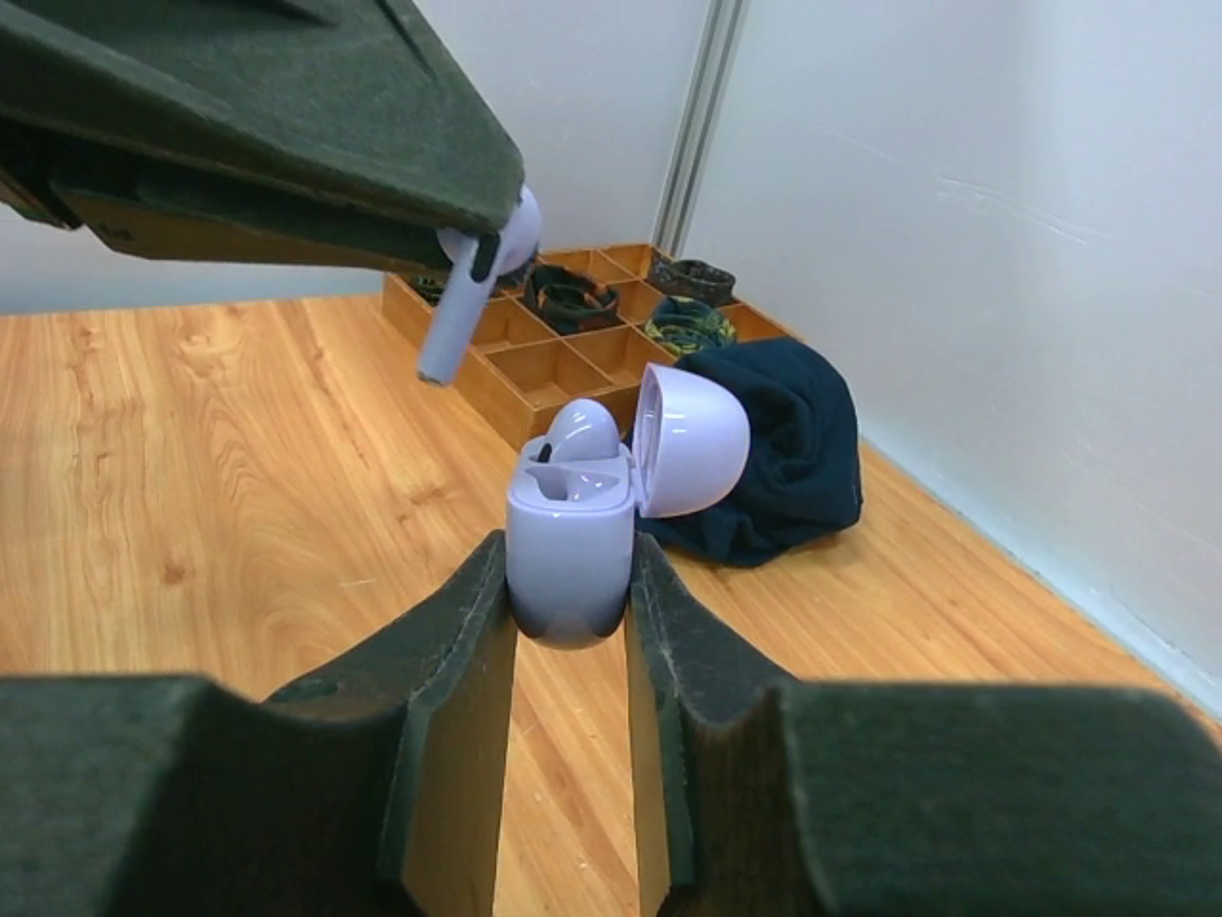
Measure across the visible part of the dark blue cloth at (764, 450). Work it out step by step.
Real span ≈ 17.7 cm
Opposite edges: (737, 564), (792, 341)
Span in pixels = √((792 − 737)² + (564 − 341)²) = 230 px
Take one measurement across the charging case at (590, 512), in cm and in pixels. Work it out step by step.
Real span ≈ 4.8 cm
Opposite edges: (511, 608), (703, 377)
Span in pixels = √((703 − 511)² + (608 − 377)²) = 300 px
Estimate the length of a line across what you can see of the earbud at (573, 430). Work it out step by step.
Real span ≈ 1.2 cm
Opposite edges: (548, 430), (617, 430)
Span in pixels = 617 − 548 = 69 px
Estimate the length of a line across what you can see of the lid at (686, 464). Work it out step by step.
Real span ≈ 2.4 cm
Opposite edges: (679, 514), (701, 376)
Span in pixels = √((701 − 679)² + (514 − 376)²) = 140 px
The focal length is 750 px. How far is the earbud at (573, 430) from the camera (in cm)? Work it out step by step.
Distance from the camera = focal length × real span ÷ span in pixels = 750 × 1.2 ÷ 69 = 13.0 cm
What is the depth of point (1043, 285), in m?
0.59
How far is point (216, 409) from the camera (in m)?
0.57
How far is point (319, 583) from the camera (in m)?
0.45
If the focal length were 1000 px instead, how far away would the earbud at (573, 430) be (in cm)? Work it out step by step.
Distance from the camera = focal length × real span ÷ span in pixels = 1000 × 1.2 ÷ 69 = 17.4 cm
